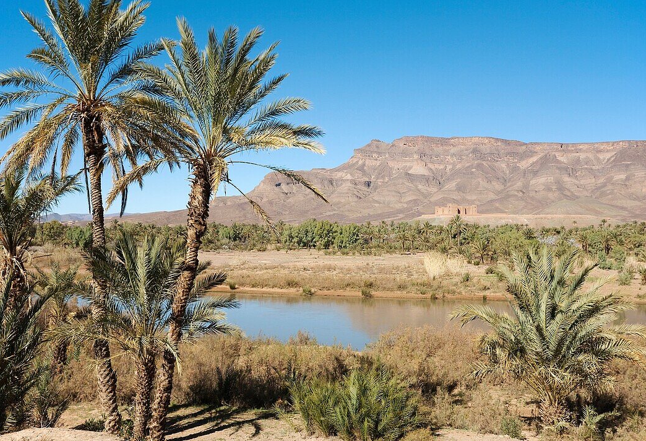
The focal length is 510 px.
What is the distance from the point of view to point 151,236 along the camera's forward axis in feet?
32.6

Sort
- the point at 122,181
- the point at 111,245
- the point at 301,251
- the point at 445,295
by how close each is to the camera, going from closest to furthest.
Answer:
the point at 122,181
the point at 111,245
the point at 445,295
the point at 301,251

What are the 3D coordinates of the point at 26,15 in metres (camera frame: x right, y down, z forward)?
(-5.82, -4.03, 9.97)

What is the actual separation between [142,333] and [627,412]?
9875 mm

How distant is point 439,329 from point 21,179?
13.4 m

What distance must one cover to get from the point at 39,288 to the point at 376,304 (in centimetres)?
2064

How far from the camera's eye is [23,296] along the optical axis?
10164 millimetres

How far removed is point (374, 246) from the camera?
72.3 m

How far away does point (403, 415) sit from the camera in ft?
31.9

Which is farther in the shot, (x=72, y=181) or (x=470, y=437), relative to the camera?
(x=72, y=181)

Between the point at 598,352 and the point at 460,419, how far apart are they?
10.1ft

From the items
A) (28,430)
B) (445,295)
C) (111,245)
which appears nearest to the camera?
(28,430)

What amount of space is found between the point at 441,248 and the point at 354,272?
17.8 metres

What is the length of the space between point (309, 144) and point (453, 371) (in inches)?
303

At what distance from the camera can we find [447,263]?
43212mm

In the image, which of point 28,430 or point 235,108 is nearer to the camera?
point 28,430

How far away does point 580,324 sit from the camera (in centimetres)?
1029

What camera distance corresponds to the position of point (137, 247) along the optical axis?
949cm

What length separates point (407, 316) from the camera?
91.5 feet

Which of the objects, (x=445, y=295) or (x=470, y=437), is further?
(x=445, y=295)

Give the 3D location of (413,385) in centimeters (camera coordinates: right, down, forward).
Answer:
(221, 406, 1254)

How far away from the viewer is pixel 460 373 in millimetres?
13405

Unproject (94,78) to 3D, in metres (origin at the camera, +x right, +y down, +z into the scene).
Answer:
(-4.44, -2.74, 9.85)
